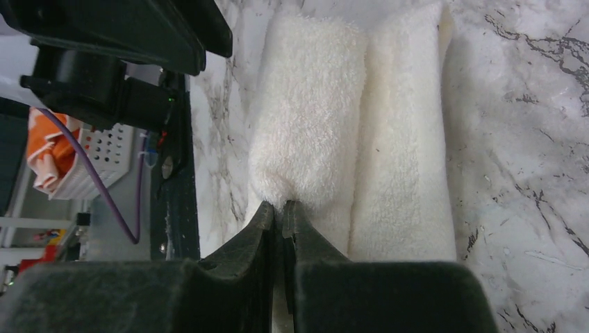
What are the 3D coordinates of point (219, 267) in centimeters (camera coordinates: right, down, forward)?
(-1.8, 2.3, 7.0)

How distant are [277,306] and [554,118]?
0.131 meters

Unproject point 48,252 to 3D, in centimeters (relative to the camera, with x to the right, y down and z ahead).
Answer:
(-71.2, 24.0, 85.2)

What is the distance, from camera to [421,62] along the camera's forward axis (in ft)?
0.441

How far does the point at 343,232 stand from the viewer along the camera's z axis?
5.64 inches

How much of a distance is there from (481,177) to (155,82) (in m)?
0.511

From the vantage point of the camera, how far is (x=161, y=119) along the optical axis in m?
0.401

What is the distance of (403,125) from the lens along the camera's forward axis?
13.9 cm

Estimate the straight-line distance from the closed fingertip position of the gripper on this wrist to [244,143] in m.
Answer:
0.143

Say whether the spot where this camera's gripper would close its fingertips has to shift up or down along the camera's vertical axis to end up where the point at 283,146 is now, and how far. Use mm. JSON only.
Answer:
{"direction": "up", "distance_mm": 28}

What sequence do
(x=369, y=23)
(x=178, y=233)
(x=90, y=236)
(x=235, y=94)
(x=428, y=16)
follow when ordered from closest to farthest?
(x=428, y=16), (x=369, y=23), (x=235, y=94), (x=178, y=233), (x=90, y=236)

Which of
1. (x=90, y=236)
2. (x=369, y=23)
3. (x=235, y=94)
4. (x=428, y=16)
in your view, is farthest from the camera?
(x=90, y=236)

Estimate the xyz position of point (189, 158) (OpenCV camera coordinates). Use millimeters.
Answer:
(-129, -12, 364)

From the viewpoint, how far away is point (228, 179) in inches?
11.31

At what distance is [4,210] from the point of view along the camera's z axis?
5.223ft

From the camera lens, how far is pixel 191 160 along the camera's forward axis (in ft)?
1.180

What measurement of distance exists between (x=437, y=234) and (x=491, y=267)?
0.081 ft

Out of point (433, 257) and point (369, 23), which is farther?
point (369, 23)

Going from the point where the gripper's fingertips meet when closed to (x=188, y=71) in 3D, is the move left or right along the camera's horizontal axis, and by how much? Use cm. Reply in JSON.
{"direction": "left", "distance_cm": 3.8}

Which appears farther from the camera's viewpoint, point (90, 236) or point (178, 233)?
point (90, 236)

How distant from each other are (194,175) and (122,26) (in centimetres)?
23.7

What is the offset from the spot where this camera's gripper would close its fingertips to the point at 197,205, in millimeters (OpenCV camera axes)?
(-100, 21, 175)

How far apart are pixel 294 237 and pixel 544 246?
9.7 centimetres

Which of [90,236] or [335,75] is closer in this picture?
[335,75]

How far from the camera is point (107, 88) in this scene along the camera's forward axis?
337 mm

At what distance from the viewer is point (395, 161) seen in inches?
5.46

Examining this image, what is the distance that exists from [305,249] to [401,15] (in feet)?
0.406
